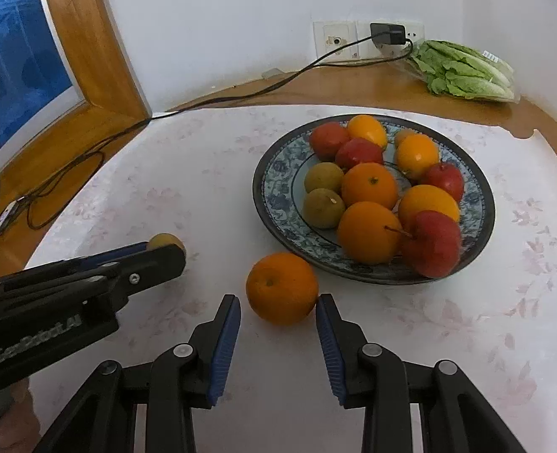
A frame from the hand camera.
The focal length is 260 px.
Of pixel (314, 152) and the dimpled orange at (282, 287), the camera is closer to the dimpled orange at (282, 287).
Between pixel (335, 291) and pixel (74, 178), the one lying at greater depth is pixel (74, 178).
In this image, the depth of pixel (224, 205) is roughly 19.7 centimetres.
